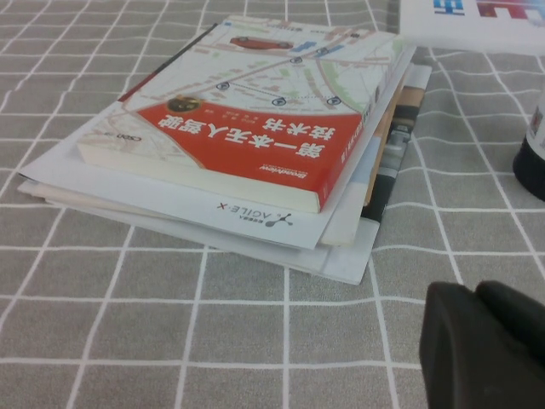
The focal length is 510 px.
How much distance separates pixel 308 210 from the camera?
0.307 m

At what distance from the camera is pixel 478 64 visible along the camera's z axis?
0.491m

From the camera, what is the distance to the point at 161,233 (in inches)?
12.65

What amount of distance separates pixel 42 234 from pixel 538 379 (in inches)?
12.18

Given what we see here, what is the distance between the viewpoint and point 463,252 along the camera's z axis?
0.996 ft

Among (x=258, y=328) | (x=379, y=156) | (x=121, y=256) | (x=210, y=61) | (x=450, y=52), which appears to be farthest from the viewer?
(x=450, y=52)

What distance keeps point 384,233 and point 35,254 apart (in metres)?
0.211

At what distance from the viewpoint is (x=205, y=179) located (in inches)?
12.60

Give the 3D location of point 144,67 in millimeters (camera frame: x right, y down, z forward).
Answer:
(-118, -139, 500)

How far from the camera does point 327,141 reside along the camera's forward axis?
1.115ft

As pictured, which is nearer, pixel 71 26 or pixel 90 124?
pixel 90 124

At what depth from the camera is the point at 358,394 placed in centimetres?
23.7

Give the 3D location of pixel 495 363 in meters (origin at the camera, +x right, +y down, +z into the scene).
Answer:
(0.032, 0.022, 0.074)

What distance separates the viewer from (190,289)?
286mm

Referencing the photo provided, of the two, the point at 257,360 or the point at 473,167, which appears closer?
the point at 257,360

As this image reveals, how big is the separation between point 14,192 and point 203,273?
0.157 metres

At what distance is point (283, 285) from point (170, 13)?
0.441m

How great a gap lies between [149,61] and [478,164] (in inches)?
12.63

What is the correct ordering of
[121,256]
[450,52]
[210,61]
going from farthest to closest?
[450,52] > [210,61] > [121,256]

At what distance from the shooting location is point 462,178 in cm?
35.8

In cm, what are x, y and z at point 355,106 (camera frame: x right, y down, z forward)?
(6.4, -7.6, 37.4)

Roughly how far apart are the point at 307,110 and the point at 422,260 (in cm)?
13.8

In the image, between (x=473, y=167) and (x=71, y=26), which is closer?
(x=473, y=167)
